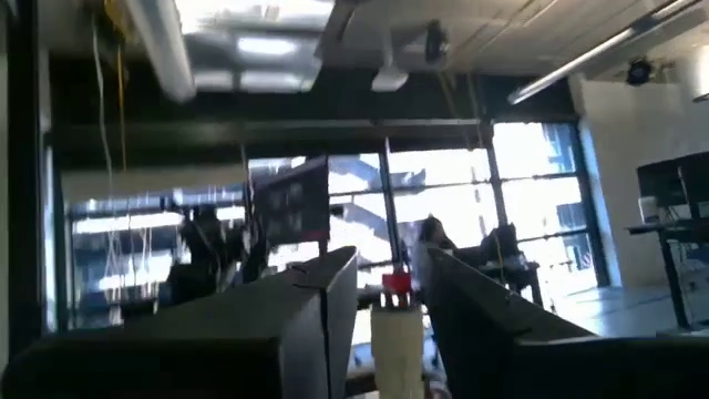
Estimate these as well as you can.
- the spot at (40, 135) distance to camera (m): 0.65
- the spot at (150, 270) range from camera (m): 3.20
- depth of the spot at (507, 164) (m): 4.48
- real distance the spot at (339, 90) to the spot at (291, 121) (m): 0.62
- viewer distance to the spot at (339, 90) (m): 3.81
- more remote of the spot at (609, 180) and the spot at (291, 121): spot at (609, 180)
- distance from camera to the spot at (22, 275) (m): 0.60
